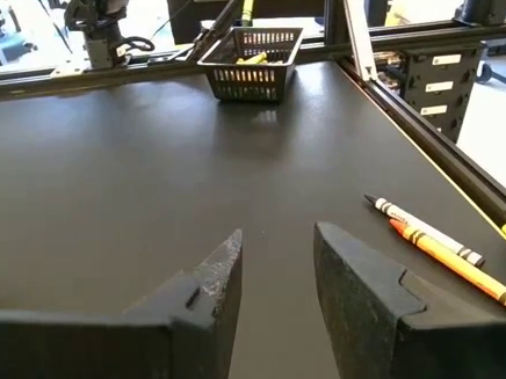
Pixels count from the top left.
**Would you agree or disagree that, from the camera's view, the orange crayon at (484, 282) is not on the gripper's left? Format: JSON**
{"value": "agree"}

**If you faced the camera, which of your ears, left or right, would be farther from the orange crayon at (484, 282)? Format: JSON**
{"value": "right"}

